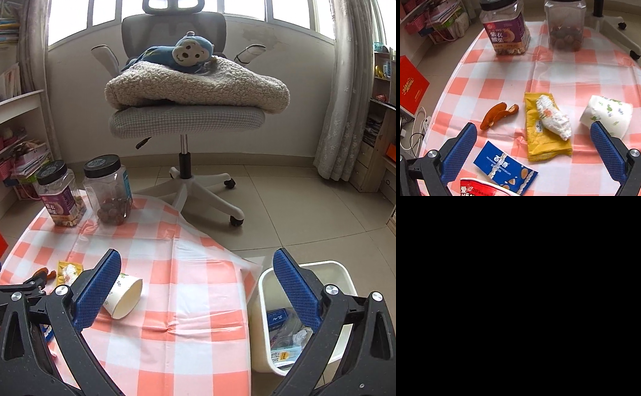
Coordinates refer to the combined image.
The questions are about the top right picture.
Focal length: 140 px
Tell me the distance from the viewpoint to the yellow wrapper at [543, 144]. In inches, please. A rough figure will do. 9 in
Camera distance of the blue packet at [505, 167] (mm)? 222 mm
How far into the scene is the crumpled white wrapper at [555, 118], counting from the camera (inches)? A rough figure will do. 9 in
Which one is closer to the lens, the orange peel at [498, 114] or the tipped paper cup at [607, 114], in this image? the tipped paper cup
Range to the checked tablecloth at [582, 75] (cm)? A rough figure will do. 30 cm
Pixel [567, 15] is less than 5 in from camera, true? no
